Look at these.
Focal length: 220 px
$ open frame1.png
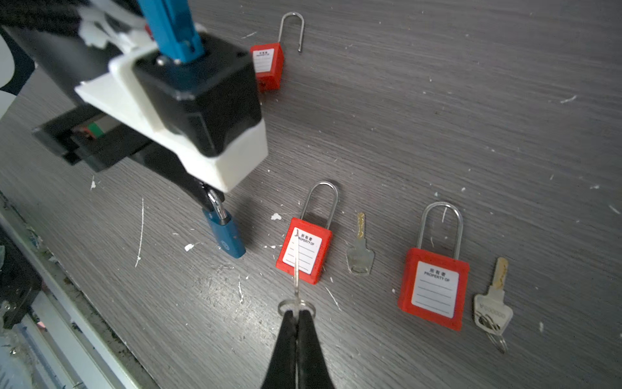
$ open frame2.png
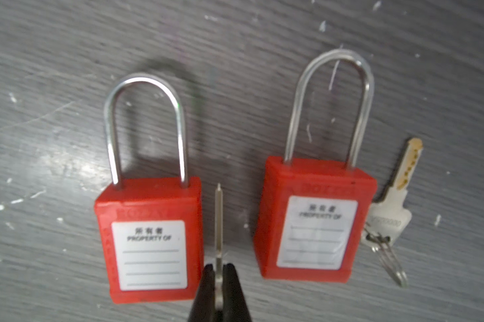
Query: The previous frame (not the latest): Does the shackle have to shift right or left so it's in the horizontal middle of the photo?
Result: Left.
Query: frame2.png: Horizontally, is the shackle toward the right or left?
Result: Left.
